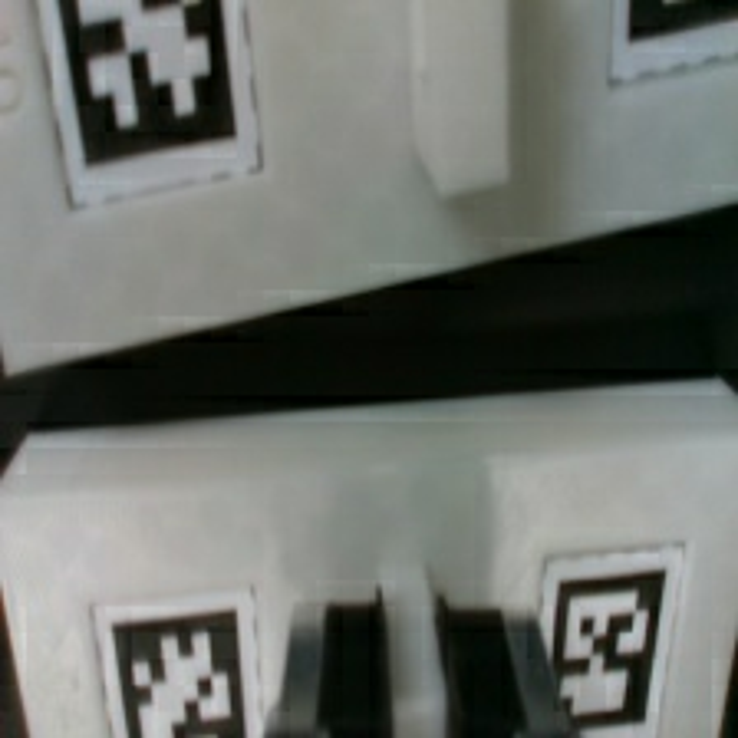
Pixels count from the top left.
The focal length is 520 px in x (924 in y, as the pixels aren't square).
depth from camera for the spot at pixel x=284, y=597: 7.6 cm.
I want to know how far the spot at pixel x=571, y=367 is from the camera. 9.6 cm.
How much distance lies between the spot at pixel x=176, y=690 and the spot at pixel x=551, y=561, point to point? 5.7 cm.
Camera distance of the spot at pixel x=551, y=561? 7.7 cm.
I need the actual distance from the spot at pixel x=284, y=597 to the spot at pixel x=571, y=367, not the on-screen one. 5.7 cm.
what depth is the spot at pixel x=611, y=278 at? 9.3 cm.
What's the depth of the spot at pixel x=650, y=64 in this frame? 7.3 cm.
